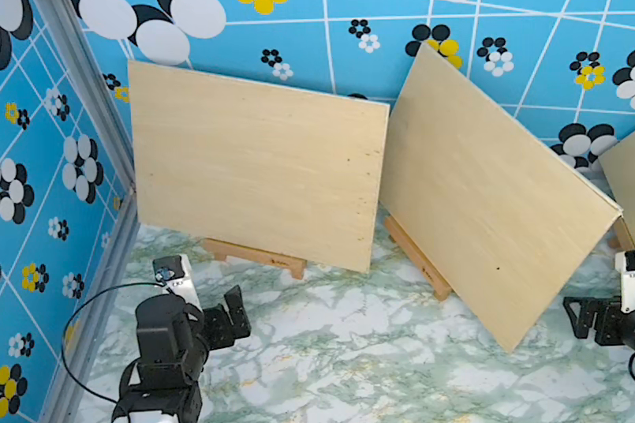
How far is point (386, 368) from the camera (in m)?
0.960
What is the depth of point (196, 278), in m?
1.074
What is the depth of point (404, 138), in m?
1.029
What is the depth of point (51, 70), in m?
0.970
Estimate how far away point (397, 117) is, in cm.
104.4
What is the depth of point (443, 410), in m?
0.913
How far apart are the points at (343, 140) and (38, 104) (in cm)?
50.6
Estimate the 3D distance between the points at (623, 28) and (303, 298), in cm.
73.3
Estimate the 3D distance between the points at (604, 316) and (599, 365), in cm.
15.4
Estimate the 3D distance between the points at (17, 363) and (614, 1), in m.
1.122
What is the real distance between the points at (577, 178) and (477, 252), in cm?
21.3
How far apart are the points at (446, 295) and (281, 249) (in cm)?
30.6
